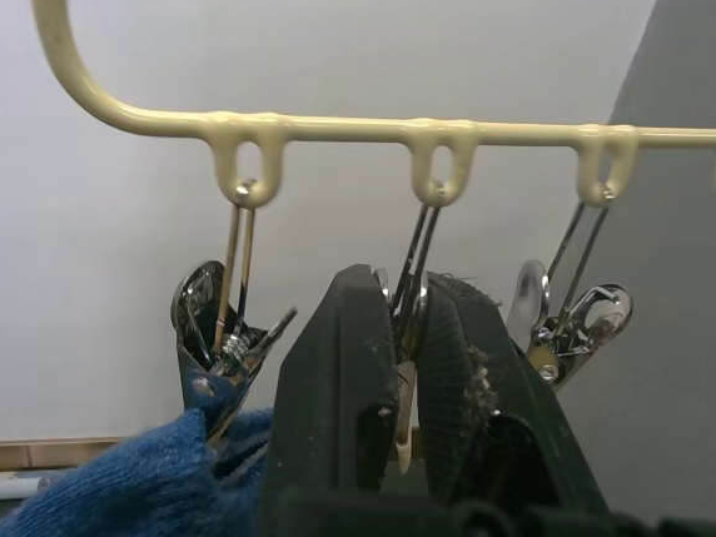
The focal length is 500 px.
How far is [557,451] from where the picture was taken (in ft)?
0.205

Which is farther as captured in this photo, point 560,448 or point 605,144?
point 605,144

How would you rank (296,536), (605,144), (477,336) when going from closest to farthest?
(296,536)
(477,336)
(605,144)

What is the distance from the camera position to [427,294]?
3.64 inches

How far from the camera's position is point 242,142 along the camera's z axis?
0.100 m

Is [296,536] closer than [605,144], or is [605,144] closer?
[296,536]

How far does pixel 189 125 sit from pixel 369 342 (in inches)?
2.29

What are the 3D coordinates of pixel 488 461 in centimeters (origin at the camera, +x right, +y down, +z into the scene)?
(1.7, 2.6, 6.6)

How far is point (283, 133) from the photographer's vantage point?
0.099 meters

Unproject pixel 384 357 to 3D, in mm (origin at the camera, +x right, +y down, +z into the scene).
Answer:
(4, 12, 71)

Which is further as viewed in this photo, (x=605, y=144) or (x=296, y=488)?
(x=605, y=144)

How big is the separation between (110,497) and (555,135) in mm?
115

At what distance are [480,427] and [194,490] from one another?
62mm

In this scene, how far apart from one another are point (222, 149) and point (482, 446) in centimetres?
7.3

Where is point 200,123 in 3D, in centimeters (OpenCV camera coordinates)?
(-3.1, -2.9, 9.7)

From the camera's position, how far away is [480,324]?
3.09 inches

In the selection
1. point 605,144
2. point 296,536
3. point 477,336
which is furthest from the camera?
point 605,144

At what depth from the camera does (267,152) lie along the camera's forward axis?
0.101m

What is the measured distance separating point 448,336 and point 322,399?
0.024 meters

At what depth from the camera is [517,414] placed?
2.55 inches

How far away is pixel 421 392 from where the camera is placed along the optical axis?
0.269 ft

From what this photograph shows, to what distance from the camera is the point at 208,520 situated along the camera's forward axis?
0.324ft
